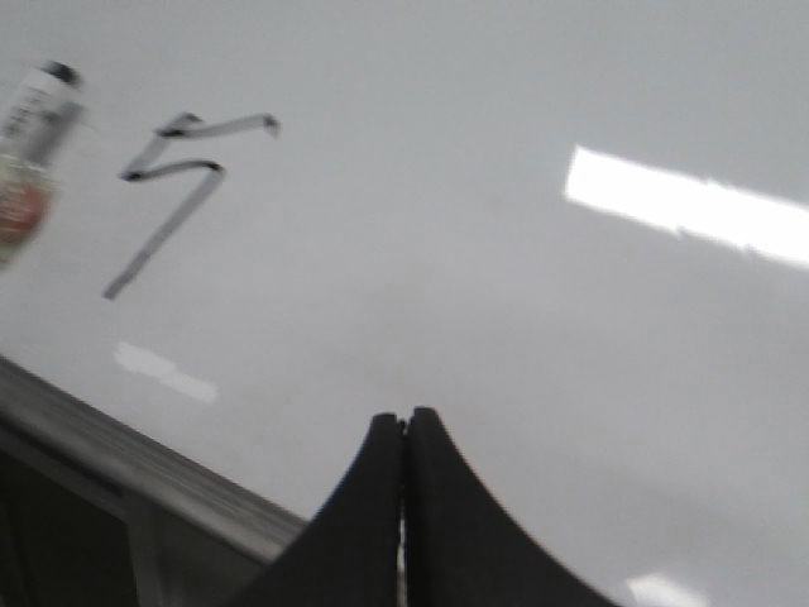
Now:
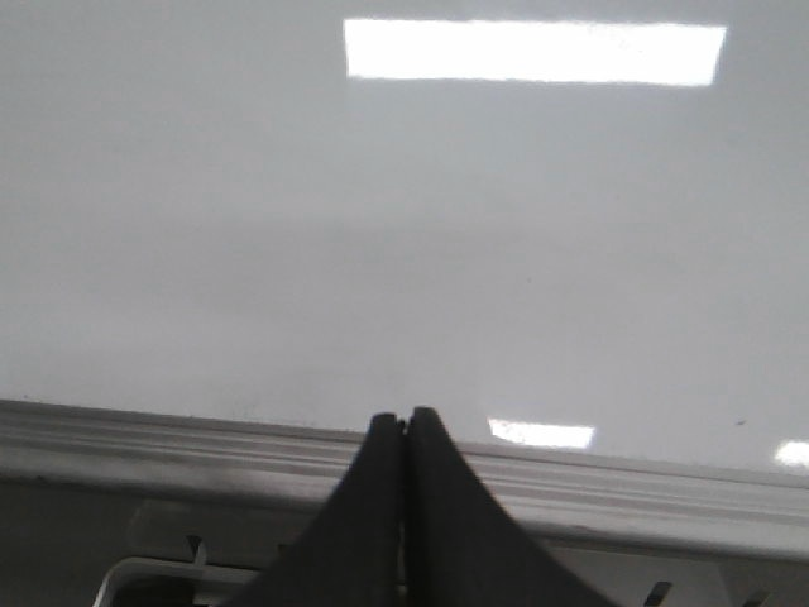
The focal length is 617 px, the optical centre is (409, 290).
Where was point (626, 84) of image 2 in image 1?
out of view
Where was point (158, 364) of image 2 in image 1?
hidden
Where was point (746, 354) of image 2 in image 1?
out of view
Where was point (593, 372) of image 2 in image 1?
out of view
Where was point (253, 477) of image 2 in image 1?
out of view
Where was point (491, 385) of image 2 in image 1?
out of view
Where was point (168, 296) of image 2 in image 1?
hidden
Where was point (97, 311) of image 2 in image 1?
hidden
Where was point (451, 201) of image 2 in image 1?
[708, 479]
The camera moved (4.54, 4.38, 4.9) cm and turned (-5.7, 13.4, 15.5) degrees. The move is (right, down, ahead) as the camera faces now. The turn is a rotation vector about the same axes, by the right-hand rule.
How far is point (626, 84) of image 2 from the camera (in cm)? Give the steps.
In image 1: out of view, so can't triangulate
Depth by eye: about 17.7 cm
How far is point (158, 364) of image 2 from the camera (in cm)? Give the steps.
In image 1: hidden, so can't triangulate
Depth by eye: about 17.3 cm
